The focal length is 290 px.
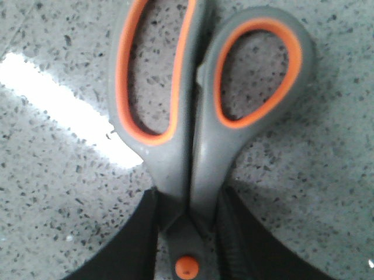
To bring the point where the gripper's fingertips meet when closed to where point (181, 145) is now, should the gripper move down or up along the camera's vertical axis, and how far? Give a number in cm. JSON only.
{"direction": "up", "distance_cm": 2.7}

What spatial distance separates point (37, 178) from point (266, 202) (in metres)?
0.102

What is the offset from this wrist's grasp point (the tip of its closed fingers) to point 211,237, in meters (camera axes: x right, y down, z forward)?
(0.009, 0.016, 0.013)

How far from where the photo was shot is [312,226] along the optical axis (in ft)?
0.425

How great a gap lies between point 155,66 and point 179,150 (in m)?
0.037

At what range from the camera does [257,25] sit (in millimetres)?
112

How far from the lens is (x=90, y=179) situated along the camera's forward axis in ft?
0.418

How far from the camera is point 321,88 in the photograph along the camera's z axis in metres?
0.123

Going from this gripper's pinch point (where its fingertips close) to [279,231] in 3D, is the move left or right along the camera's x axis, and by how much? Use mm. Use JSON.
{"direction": "right", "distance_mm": 40}

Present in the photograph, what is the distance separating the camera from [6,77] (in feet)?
0.403

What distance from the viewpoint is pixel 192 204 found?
0.116 m

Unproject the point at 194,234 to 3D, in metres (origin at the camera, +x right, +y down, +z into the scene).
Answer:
(0.002, 0.041, 0.117)

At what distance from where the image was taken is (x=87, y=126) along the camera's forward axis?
125 mm

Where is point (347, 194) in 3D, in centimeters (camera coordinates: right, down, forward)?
(7.0, 2.7, 12.8)

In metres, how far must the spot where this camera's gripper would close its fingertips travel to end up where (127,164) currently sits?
0.035

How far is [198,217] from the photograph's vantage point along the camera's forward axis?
0.382 feet

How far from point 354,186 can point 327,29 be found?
0.227 feet

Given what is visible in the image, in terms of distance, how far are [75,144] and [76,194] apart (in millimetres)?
23

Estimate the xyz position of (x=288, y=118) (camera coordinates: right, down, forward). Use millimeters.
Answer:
(43, -7, 124)

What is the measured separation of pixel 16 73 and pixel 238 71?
0.094 m

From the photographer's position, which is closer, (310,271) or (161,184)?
(310,271)

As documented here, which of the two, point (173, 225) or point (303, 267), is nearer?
point (303, 267)

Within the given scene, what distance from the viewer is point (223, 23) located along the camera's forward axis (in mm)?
113

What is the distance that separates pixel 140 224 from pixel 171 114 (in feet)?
0.158

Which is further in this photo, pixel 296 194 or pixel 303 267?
pixel 296 194
